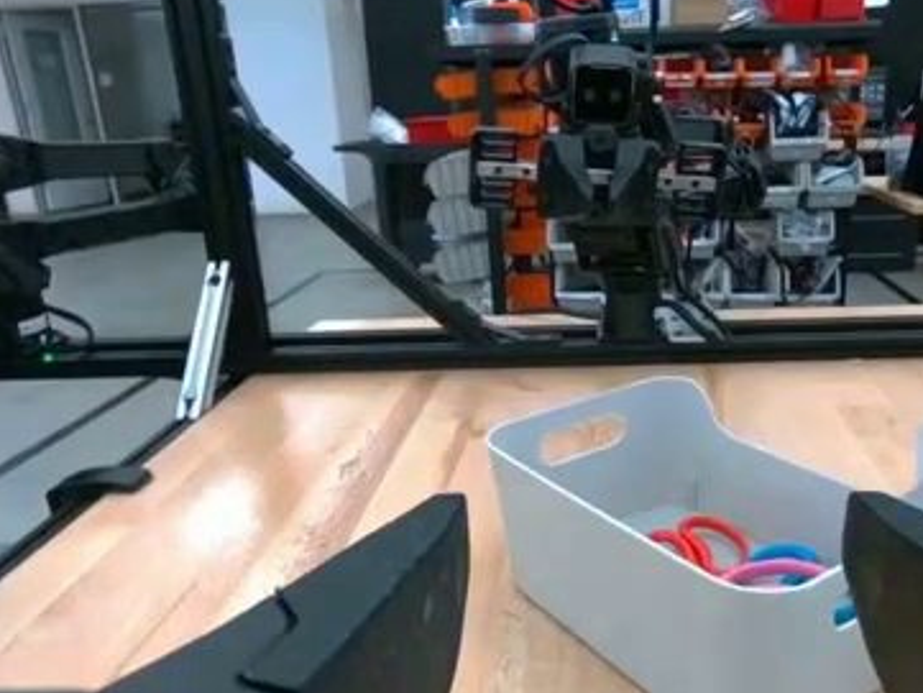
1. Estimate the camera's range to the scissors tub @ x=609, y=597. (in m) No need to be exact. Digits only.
0.34
